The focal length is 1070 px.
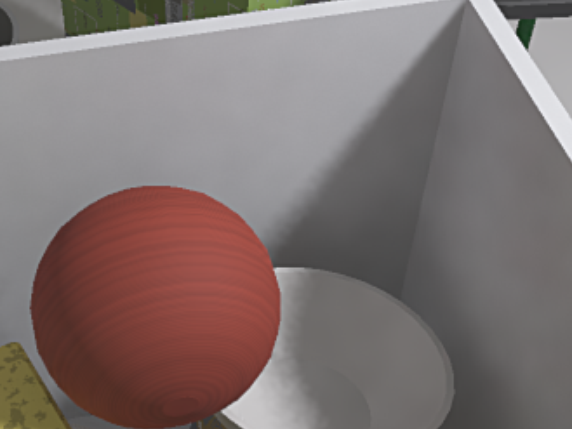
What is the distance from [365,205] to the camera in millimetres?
462

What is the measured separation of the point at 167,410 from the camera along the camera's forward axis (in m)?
0.331

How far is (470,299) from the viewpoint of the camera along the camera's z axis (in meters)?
0.432

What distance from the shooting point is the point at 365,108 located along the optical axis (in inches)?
16.65

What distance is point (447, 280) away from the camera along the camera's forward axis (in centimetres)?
45.3

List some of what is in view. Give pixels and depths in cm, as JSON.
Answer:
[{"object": "bowl", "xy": [343, 377], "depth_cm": 43.9}]

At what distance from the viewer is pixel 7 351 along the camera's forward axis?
1.226ft
